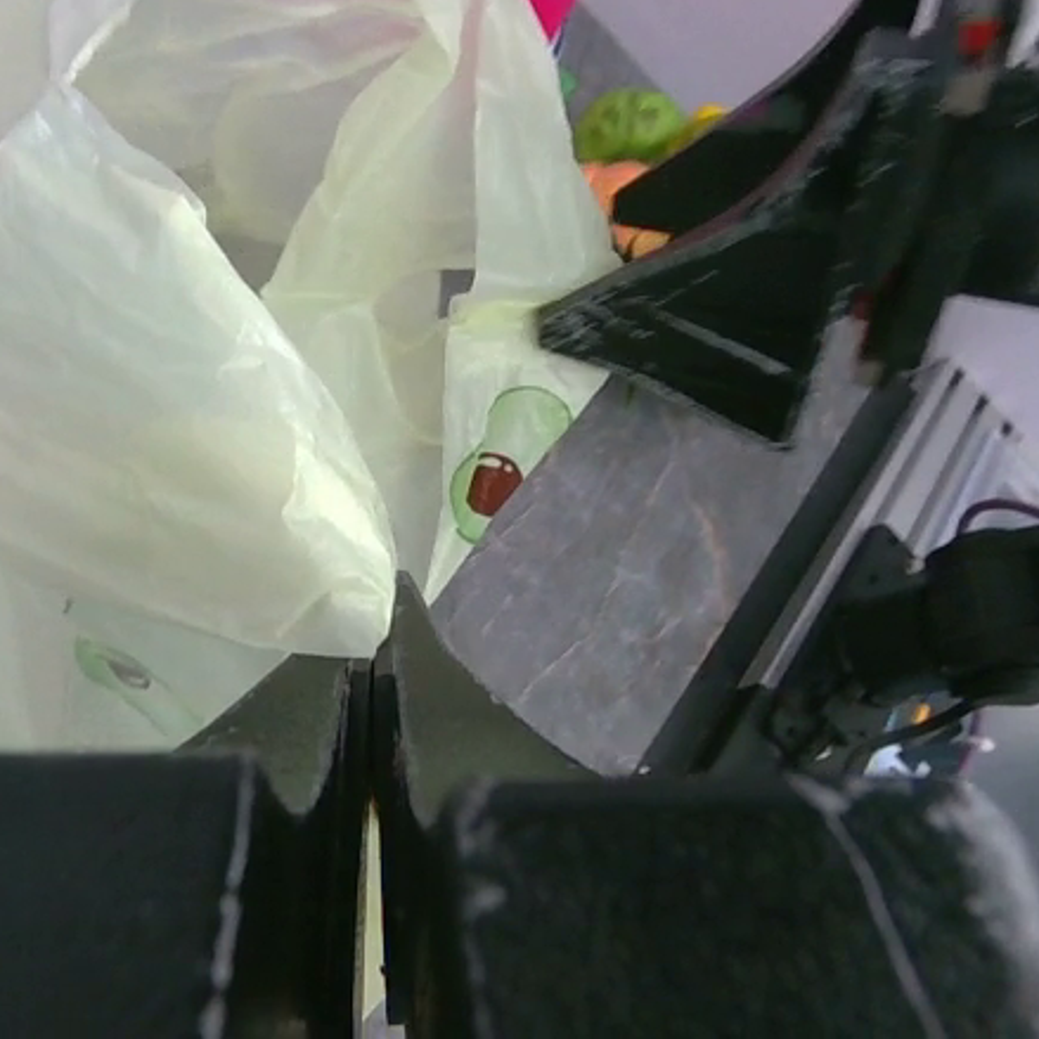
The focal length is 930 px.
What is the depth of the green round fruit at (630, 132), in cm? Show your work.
True span ≈ 4.4 cm
Endpoints: (630, 88), (630, 159)
Span in the image = 159 − 88 = 71 px
Depth = focal length × true span / span in the image = 930 × 4.4 / 71 = 57.6 cm
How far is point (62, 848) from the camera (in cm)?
3.2
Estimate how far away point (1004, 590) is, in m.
0.471
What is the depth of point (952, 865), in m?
0.032
